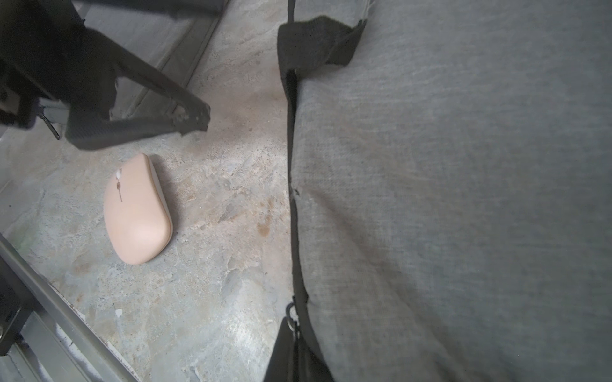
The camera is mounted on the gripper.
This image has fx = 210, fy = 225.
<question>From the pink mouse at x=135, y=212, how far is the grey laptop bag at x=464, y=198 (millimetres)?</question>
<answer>241 millimetres</answer>
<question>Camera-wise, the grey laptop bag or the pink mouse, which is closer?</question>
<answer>the grey laptop bag</answer>
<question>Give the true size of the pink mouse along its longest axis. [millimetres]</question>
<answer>95 millimetres</answer>
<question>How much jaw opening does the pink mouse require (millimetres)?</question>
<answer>60 millimetres</answer>
